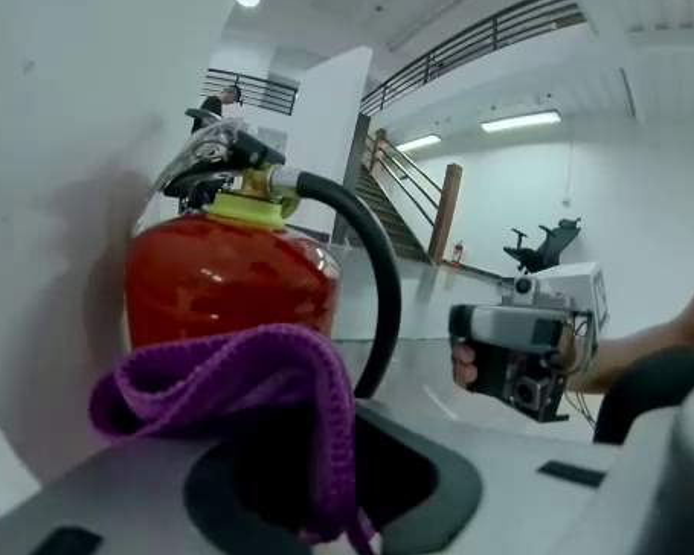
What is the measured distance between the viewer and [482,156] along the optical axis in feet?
10.76

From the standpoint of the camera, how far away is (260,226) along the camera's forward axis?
0.357ft

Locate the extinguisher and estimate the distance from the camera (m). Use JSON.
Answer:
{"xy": [231, 284], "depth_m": 0.087}

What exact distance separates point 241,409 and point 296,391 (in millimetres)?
25

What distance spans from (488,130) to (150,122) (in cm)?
444.4

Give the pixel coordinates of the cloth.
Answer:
(224, 375)

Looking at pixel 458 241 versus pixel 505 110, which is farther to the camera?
pixel 458 241

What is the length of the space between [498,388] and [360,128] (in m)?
2.46

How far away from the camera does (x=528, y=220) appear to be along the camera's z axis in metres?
2.69

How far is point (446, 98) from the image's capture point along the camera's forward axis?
2.67 m

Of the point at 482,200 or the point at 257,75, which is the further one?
the point at 257,75

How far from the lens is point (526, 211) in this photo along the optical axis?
270.0 cm

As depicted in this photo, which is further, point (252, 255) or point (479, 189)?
point (479, 189)

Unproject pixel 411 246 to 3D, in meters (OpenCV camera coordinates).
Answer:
(0.805, -0.394, 2.843)

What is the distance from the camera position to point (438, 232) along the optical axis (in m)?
2.72

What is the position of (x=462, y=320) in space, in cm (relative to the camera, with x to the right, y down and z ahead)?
(8.6, 3.2, 16.0)

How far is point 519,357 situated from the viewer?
189 millimetres

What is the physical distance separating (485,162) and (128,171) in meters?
4.33

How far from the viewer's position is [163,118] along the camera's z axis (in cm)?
12.6
